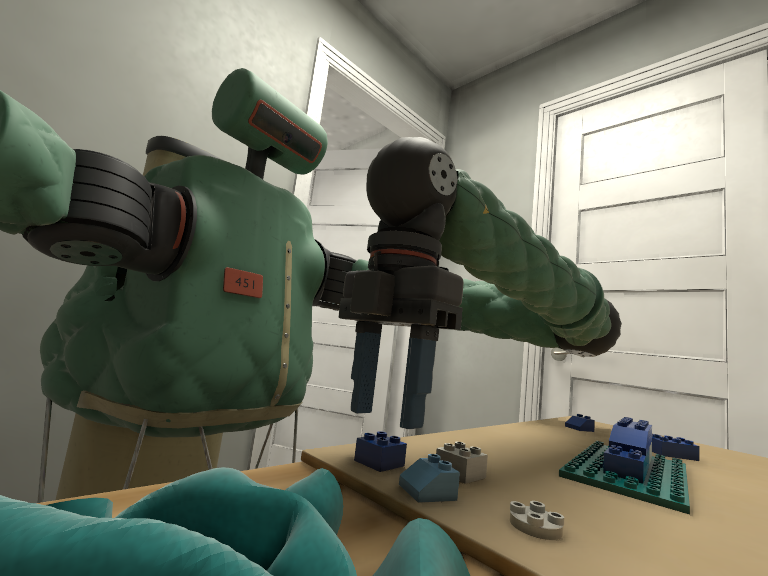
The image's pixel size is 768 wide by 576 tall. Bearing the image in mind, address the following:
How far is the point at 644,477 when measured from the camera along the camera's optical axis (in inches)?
13.87

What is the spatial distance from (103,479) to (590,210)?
181.2 centimetres

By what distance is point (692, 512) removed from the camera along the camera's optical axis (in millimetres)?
301

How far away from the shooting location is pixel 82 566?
0.308 ft

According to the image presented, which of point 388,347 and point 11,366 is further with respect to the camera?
point 388,347

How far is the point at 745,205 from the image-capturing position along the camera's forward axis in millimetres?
1270

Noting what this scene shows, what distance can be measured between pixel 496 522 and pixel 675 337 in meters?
1.47

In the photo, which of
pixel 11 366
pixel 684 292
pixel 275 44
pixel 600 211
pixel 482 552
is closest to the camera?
pixel 482 552

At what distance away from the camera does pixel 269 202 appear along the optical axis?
0.70 metres

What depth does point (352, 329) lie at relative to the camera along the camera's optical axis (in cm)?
213.8

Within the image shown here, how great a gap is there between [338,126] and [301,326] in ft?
8.17

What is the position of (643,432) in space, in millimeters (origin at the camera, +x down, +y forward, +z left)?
(152, 395, -272)

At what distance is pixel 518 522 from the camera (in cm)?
23.3

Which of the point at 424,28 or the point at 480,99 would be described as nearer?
the point at 424,28

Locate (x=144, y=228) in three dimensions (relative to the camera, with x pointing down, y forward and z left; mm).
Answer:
(-83, 523, 332)

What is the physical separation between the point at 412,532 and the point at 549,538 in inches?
4.92

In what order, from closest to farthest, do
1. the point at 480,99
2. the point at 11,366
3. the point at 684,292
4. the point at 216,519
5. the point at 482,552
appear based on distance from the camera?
the point at 216,519
the point at 482,552
the point at 11,366
the point at 684,292
the point at 480,99

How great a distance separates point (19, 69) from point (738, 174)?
7.136ft

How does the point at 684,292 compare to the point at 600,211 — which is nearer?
the point at 684,292

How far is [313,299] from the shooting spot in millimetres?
783

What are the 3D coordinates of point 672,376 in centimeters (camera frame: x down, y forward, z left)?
(31.0, 132.0, -101.1)

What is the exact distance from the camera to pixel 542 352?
1.64 metres

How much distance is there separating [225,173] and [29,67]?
0.80m
